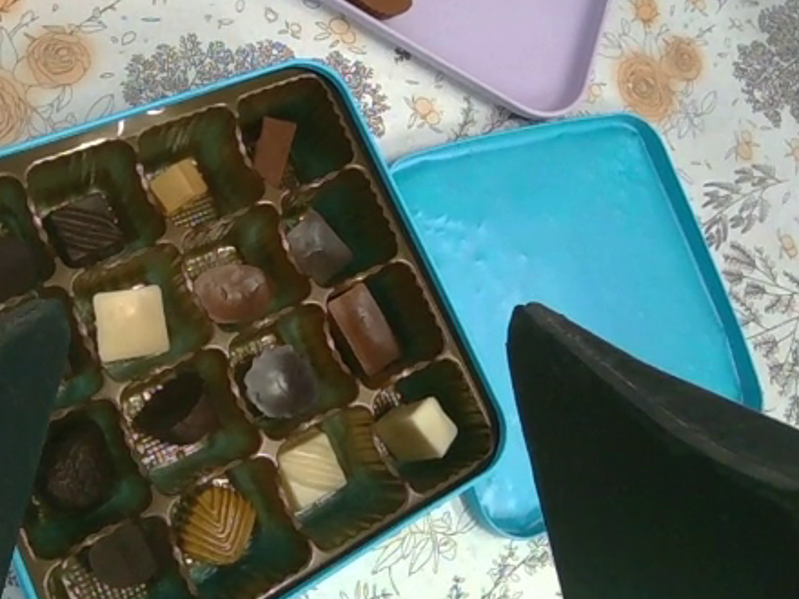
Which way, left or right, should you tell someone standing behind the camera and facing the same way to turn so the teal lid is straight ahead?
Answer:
right
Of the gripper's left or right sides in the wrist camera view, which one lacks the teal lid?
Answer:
left
